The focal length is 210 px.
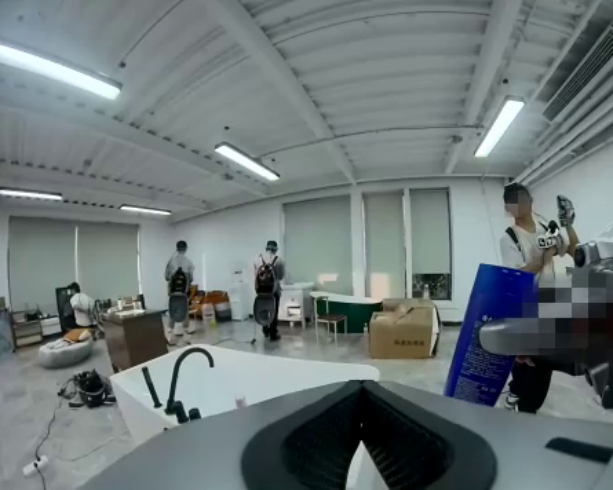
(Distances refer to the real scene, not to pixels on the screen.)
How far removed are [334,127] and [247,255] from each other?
348.0 cm

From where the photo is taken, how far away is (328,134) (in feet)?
8.705

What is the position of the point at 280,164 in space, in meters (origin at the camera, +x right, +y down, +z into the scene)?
(-0.489, -1.424, 3.722)

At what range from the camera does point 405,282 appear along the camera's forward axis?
3.555 metres

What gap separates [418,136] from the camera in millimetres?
2566

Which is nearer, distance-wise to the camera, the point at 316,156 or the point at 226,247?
the point at 316,156

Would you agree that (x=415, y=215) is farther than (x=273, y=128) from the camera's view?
Yes

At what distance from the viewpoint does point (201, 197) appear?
16.939 ft

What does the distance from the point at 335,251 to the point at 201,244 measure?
3.866 metres

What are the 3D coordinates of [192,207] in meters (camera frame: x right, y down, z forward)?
(-2.876, -0.984, 5.202)

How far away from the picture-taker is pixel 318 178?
416.9cm

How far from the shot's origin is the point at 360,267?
3.914 metres

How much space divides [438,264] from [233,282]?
176.30 inches

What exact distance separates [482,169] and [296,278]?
4295 mm

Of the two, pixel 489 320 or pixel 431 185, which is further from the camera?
pixel 431 185

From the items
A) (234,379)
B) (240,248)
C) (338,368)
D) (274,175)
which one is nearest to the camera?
(338,368)

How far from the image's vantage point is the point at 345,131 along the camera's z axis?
8.894 ft

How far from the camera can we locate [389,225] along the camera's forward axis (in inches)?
149.47

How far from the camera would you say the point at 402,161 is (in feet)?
11.037

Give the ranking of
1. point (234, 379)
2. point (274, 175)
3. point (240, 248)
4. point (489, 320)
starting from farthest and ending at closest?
1. point (240, 248)
2. point (274, 175)
3. point (234, 379)
4. point (489, 320)

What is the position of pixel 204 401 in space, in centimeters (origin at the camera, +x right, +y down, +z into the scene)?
(-87.1, 116.8, 135.0)

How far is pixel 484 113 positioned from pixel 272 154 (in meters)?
2.945

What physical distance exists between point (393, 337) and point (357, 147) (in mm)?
2819
